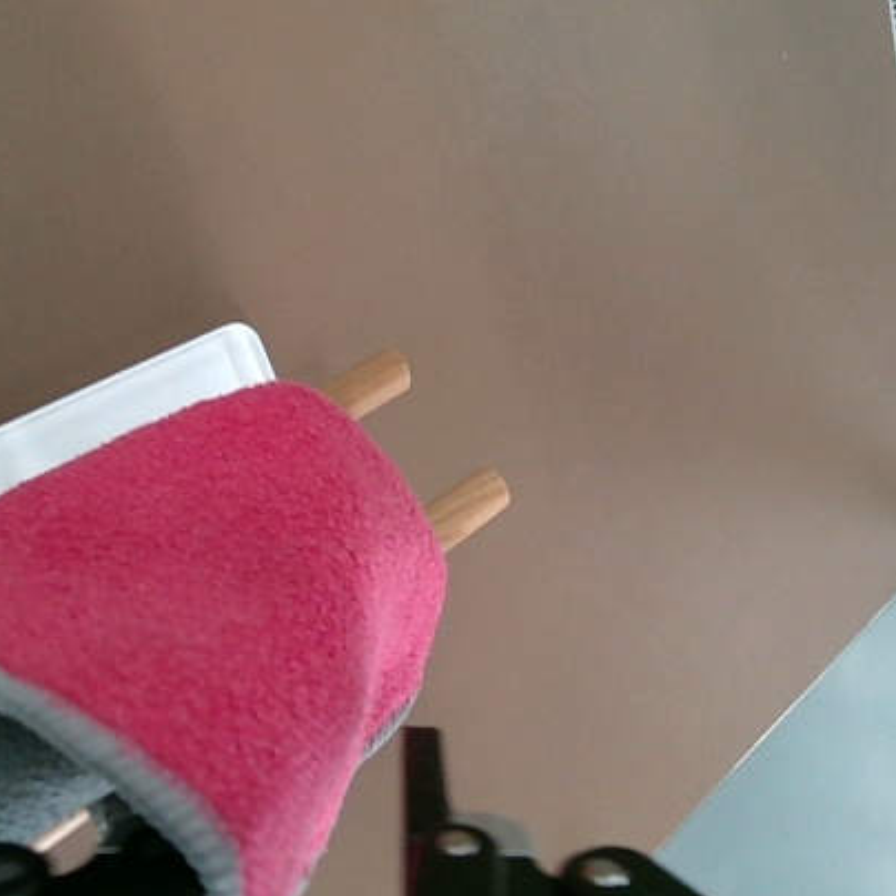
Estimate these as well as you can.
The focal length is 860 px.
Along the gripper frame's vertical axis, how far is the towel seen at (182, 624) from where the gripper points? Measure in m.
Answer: The towel seen at (182, 624) is 0.042 metres up.
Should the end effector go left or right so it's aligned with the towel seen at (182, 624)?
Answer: left
